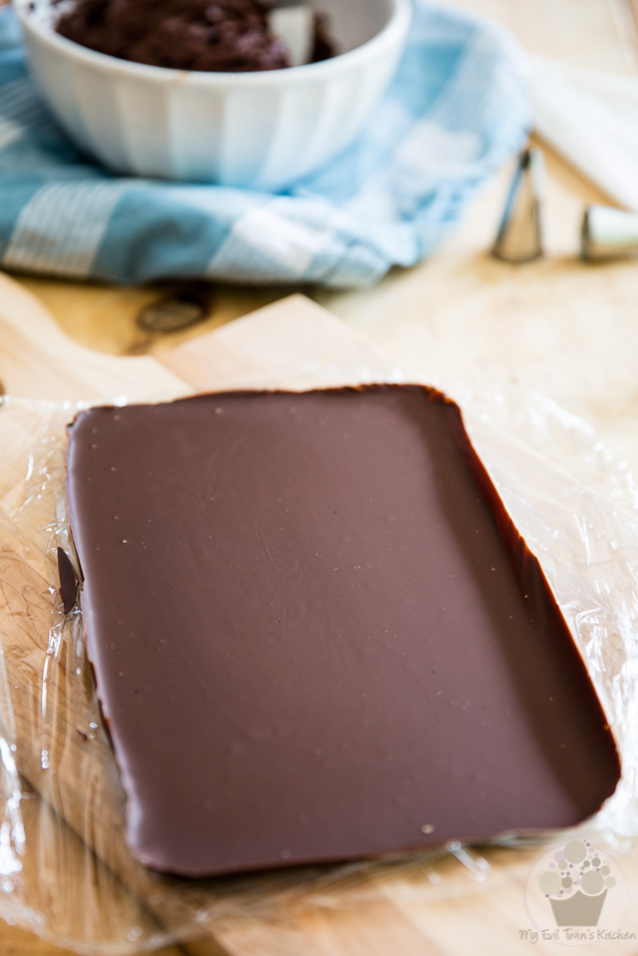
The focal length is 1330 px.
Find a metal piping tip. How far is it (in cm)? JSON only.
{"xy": [522, 212], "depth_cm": 43.2}
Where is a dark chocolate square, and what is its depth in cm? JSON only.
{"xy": [322, 632], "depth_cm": 28.4}
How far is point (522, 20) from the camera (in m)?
0.585
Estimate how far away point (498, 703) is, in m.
0.274
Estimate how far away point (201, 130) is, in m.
0.393
